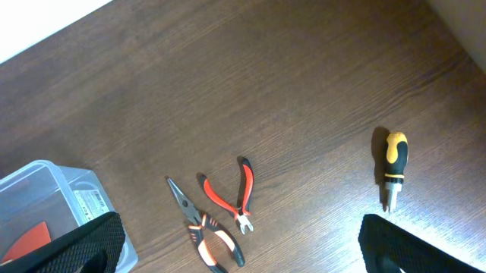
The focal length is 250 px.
With respect to the gripper tips, the lateral displacement of the container at (53,194) is 30cm left.
To grasp the sticker at (89,199), the jaws have to slide left.
The estimated depth of the container at (53,194) from the camera is 38cm.
